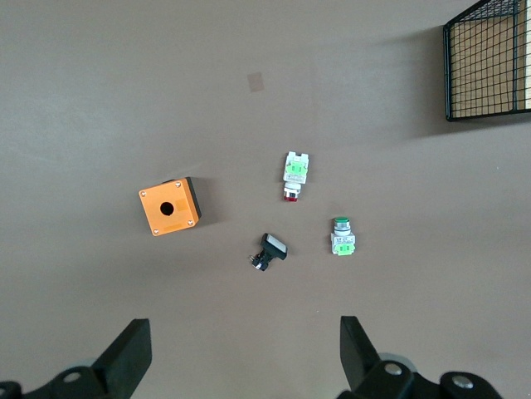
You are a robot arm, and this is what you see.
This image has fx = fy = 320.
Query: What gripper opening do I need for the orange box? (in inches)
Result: approximately 3.2 inches
